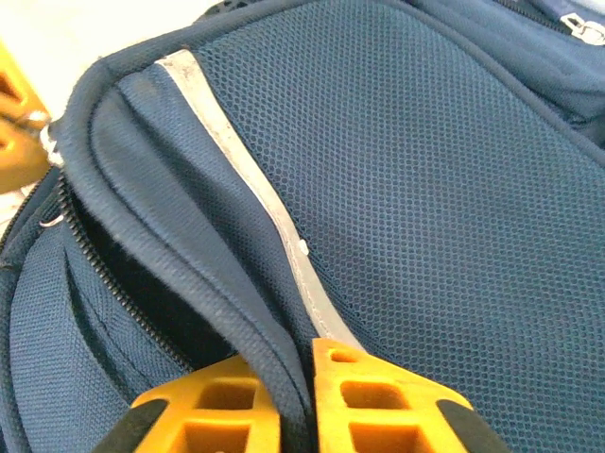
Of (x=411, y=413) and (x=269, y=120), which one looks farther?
(x=269, y=120)

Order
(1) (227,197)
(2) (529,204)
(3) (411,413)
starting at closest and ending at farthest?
1. (3) (411,413)
2. (1) (227,197)
3. (2) (529,204)

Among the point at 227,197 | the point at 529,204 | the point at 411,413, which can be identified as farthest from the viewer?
the point at 529,204

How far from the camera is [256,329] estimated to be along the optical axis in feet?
0.203

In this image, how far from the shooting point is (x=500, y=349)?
10.7cm

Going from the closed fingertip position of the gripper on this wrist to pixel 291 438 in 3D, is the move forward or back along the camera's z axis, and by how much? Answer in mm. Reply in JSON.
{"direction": "back", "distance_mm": 32}

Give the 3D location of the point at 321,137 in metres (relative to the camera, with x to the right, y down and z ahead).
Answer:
(0.005, -0.027, 0.111)

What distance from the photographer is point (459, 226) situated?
115 millimetres

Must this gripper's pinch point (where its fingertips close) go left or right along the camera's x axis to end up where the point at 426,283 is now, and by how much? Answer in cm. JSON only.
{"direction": "right", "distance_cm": 3.5}

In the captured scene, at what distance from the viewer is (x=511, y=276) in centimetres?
11.5

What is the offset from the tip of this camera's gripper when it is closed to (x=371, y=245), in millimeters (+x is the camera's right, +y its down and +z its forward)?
(18, -30, 13)

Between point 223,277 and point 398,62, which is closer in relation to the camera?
point 223,277

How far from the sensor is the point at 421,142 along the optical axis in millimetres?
125

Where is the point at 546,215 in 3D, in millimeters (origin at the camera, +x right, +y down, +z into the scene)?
(85, -3, 128)

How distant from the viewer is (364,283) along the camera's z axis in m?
0.105

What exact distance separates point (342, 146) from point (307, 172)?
15 mm

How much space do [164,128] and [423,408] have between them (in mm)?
81

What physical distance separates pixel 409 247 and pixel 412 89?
0.193ft

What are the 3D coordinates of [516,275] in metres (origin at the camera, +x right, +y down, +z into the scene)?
(0.067, 0.016, 0.115)

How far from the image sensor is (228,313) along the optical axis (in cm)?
6.1

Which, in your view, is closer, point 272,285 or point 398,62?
point 272,285

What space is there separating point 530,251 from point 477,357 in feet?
0.142

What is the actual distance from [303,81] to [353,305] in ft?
0.226

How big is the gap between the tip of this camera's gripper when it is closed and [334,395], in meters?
0.029

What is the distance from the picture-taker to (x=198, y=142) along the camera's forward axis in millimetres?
92

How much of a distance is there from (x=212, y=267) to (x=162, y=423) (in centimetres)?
2.6

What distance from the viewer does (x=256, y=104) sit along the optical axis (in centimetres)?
10.5
